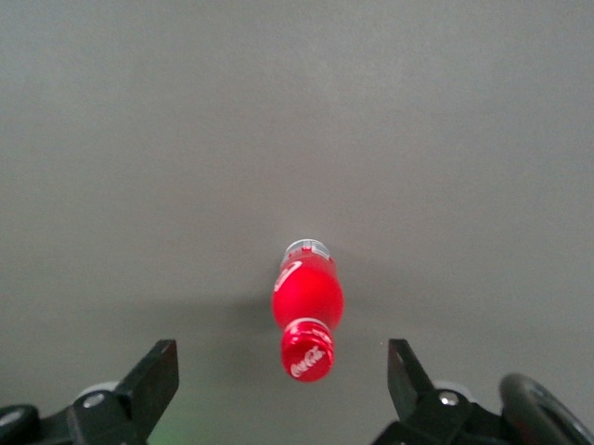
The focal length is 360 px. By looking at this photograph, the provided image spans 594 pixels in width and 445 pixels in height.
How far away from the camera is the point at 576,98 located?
1.124 feet

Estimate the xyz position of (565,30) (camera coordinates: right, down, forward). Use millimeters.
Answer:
(249, -182, 334)

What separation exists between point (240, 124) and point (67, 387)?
0.337 meters

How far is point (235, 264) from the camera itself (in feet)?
1.192

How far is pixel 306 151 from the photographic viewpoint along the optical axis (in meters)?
0.348

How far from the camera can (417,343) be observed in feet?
1.237

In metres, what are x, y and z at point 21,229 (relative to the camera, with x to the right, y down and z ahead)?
(-0.281, 0.007, 0.357)

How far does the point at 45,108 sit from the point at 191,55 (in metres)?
0.151

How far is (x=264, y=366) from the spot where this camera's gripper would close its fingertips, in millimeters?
247

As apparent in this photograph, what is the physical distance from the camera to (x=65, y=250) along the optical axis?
1.180 ft

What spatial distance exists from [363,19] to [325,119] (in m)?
0.097

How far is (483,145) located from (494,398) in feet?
0.897

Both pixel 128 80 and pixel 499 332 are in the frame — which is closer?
pixel 128 80

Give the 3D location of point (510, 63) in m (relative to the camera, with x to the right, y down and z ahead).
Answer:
(0.199, -0.152, 0.337)

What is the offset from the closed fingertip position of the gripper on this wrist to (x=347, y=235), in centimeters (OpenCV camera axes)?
(5.6, -4.1, 20.5)

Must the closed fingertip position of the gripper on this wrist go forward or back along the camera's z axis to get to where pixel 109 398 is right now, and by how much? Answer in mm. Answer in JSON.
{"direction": "back", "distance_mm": 51}

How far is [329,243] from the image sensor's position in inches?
14.19

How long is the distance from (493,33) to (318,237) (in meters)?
0.254

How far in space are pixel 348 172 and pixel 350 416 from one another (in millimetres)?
264

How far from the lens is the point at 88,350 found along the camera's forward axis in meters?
0.375

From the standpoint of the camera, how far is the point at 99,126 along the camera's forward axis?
0.343 meters

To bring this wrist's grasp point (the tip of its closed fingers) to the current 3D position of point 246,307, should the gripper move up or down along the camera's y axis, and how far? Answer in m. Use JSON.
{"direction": "down", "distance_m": 0.034}

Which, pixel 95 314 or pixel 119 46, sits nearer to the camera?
pixel 119 46

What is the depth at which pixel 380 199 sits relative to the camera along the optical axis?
35.5cm
